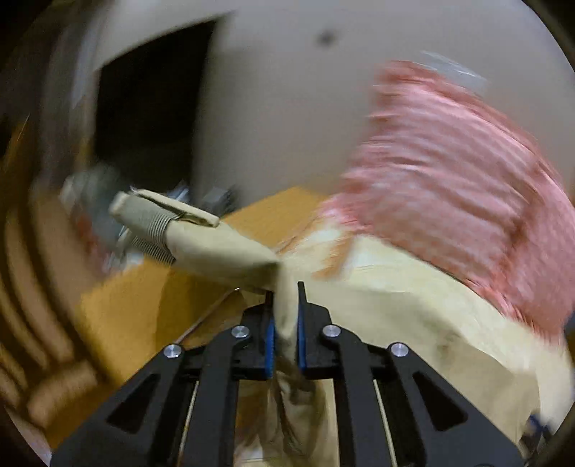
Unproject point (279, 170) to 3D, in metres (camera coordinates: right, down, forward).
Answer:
(-0.023, -0.204, 0.673)

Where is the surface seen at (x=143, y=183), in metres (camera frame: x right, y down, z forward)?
(-0.631, -0.232, 0.812)

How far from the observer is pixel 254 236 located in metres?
0.35

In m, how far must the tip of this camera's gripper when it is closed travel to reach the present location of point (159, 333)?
0.14

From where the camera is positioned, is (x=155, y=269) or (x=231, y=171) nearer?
(x=155, y=269)

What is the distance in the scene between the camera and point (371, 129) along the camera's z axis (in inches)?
19.88

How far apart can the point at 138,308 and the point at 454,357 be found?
1.240ft

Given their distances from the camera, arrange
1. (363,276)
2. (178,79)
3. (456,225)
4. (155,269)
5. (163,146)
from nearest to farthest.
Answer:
(155,269), (363,276), (456,225), (178,79), (163,146)

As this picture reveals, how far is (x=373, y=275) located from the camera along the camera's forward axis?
1.077ft

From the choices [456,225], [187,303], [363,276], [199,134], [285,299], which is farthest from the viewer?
[199,134]

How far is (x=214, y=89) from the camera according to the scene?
651 mm

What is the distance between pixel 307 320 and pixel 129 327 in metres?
0.18

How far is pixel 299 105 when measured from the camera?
1.850 ft

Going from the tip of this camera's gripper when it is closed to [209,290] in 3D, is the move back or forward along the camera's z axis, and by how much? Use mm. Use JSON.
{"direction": "forward", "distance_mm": 100}

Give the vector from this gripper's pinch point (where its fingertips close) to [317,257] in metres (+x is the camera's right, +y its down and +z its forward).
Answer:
(0.049, -0.001, 0.210)

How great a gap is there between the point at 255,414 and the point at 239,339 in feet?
0.38

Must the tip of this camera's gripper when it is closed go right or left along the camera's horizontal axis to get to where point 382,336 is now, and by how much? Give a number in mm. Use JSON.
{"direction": "right", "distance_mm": 108}

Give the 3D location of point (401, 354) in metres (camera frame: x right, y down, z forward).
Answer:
(0.042, 0.043, 0.064)

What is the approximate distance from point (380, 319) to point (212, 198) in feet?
2.13

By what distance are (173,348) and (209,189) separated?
0.84 m

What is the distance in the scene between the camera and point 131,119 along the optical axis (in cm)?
69.2

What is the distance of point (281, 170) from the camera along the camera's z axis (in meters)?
0.67

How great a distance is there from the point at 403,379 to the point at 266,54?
0.79 metres

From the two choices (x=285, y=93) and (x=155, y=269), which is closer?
(x=155, y=269)

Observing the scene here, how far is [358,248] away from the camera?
0.39m

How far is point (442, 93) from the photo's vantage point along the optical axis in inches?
13.90

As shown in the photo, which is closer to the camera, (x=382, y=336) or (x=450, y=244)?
(x=382, y=336)
